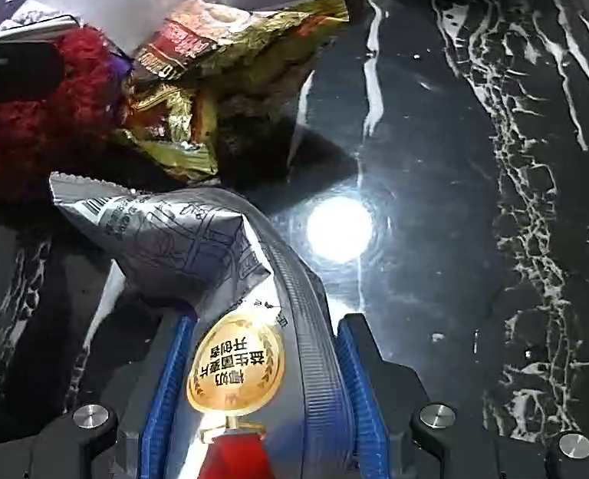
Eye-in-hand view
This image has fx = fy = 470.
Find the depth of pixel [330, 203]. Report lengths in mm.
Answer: Roughly 162 millimetres
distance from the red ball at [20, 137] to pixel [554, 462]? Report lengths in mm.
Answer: Roughly 172 millimetres
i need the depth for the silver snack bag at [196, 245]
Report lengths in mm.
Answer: Roughly 108 millimetres
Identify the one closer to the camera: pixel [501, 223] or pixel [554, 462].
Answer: Pixel [554, 462]
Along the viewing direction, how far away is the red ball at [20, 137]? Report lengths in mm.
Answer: Roughly 138 millimetres
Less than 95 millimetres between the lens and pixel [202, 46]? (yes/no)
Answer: No
